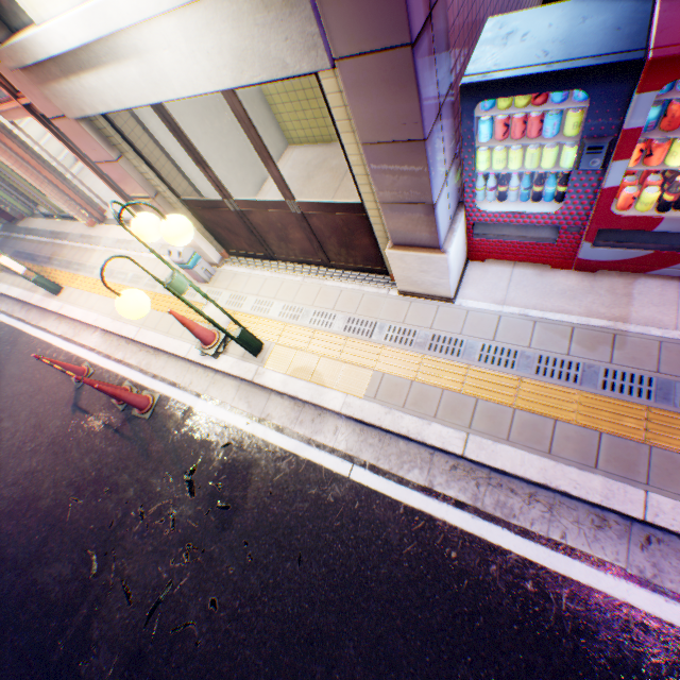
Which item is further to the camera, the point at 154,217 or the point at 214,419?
the point at 214,419

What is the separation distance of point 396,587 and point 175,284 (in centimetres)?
360

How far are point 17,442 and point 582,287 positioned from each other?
29.2ft

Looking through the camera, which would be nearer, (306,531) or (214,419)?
(306,531)

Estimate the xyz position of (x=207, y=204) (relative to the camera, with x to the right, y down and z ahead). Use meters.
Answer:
(-1.84, -1.88, 4.73)

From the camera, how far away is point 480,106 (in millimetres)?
2793

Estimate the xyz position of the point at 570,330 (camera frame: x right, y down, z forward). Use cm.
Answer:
(236, -9, 348)

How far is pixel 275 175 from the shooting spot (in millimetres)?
3668

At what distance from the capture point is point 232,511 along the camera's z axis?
405 cm

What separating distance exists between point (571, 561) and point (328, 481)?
229cm

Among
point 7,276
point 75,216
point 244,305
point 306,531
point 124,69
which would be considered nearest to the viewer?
point 124,69

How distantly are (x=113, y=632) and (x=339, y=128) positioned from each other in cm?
578

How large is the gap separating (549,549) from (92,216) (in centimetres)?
1046

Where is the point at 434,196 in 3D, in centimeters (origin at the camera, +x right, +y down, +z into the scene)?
(79, -121, 286)

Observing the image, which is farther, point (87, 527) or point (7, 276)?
point (7, 276)

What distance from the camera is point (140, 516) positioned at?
4441 mm

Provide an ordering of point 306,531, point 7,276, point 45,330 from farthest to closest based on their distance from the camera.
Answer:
1. point 7,276
2. point 45,330
3. point 306,531

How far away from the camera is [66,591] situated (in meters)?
4.31

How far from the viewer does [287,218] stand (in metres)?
4.30

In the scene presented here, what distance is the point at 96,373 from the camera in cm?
612

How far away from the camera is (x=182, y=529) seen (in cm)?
416

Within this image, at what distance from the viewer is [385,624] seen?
3.07 m

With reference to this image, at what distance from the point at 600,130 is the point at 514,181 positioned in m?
0.83
